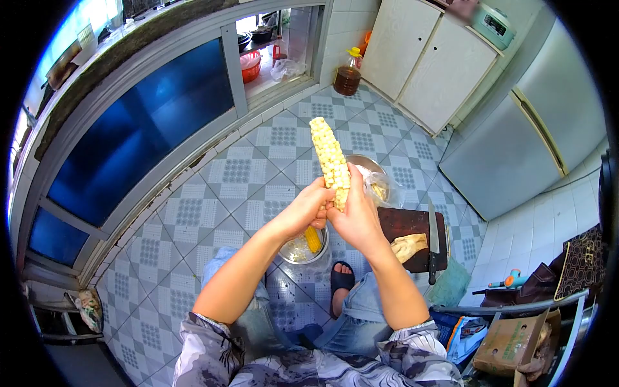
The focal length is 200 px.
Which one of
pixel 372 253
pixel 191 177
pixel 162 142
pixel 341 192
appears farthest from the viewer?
pixel 191 177

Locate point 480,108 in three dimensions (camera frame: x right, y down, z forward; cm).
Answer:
(115.3, -62.4, 88.4)

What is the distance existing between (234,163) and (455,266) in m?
1.274

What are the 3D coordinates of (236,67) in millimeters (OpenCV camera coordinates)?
(-309, -533, 630)

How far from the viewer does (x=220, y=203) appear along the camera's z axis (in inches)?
32.53

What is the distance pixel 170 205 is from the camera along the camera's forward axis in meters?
0.775

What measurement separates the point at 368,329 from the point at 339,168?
0.339 m

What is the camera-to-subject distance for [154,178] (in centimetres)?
67.2

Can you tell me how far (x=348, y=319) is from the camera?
380 millimetres

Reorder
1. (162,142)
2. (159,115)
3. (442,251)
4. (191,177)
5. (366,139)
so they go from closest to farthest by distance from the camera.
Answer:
(159,115)
(162,142)
(442,251)
(191,177)
(366,139)

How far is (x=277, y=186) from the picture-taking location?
0.901m

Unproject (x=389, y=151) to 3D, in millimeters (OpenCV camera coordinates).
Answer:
(435, -269, 1048)

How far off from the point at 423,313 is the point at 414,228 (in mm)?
483

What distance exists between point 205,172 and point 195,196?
0.432 ft

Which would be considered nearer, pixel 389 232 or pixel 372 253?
pixel 372 253

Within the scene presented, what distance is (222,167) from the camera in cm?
88.3

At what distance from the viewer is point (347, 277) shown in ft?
2.385

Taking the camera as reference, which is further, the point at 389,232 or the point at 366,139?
the point at 366,139

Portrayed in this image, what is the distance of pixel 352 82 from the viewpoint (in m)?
1.131

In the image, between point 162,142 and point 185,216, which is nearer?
point 162,142

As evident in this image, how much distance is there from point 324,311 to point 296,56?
1465mm

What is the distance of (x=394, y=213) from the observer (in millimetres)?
723

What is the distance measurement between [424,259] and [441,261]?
0.106 m
